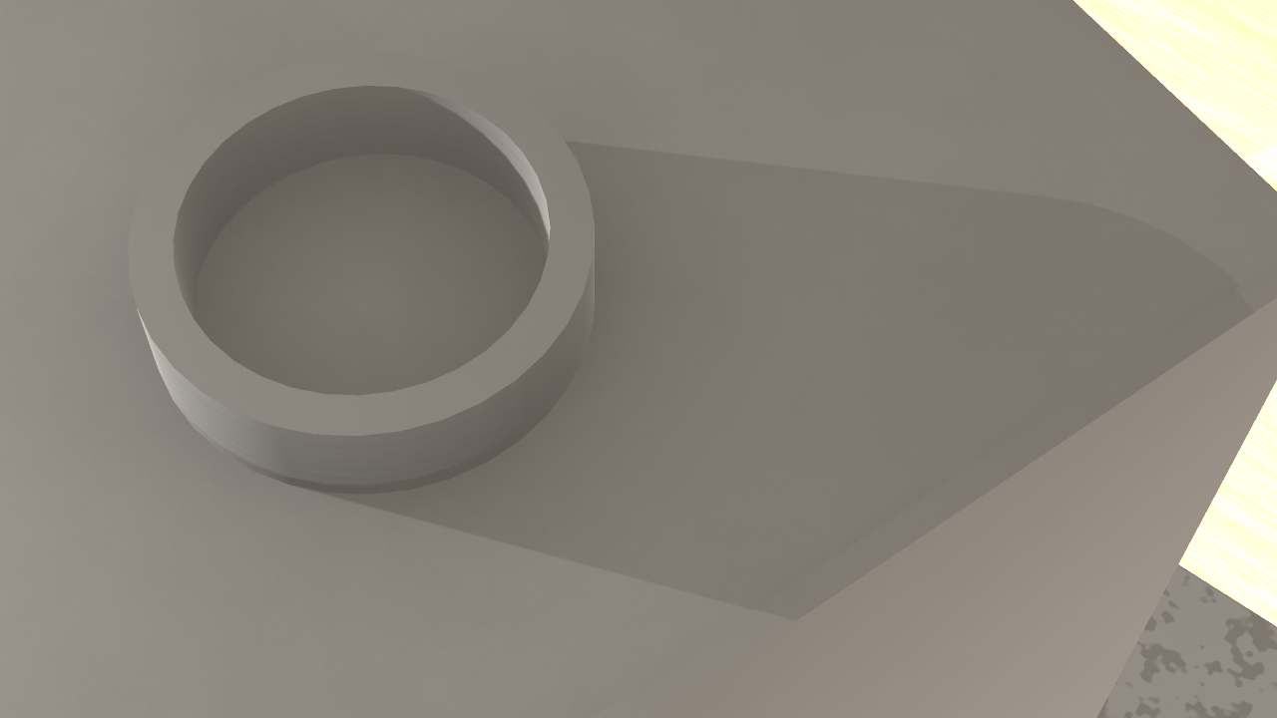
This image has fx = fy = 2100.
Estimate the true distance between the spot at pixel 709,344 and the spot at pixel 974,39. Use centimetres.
10.4
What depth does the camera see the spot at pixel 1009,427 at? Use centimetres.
43.2
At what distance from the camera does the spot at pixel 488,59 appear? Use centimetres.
48.0
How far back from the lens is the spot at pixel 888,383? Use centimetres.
43.7
